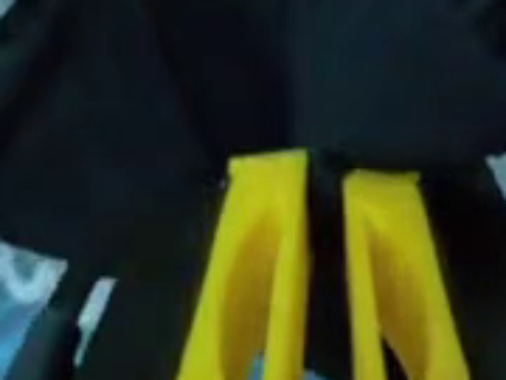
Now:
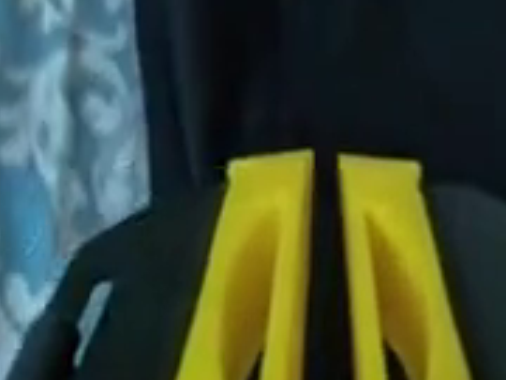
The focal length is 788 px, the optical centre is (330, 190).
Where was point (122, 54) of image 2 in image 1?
out of view
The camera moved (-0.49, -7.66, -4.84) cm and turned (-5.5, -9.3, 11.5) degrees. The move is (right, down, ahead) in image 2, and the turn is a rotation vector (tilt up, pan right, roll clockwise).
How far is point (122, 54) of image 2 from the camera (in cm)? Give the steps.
Match in image 1: out of view, so can't triangulate
Depth by eye ≈ 26.8 cm
